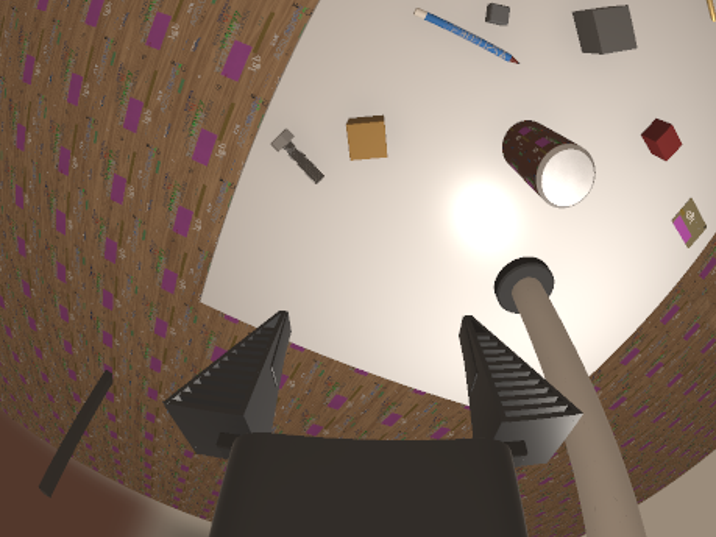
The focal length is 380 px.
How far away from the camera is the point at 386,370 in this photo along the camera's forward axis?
0.632 meters

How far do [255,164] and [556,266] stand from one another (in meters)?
0.442

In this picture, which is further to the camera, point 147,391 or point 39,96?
point 147,391

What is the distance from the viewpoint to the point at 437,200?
46.2 cm

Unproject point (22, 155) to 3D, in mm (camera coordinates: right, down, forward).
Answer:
(-1503, -478, 1162)

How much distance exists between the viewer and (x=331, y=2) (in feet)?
1.115

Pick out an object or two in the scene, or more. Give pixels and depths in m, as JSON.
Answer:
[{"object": "card", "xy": [690, 222], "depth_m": 0.442}, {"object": "bolt", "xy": [297, 155], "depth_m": 0.423}, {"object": "can", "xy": [549, 163], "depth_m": 0.305}, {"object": "block", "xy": [367, 138], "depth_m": 0.385}, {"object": "pen", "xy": [464, 35], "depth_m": 0.343}]

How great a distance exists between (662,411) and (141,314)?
10.593 ft

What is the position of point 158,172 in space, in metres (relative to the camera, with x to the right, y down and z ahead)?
(-0.722, -0.337, 1.202)

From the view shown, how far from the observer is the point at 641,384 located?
1717 mm

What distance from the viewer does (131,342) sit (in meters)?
1.698

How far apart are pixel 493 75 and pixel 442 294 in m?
0.308

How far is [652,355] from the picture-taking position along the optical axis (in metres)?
1.583

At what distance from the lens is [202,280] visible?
4.738 feet

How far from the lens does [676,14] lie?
285 millimetres

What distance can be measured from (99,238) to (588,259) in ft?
5.610
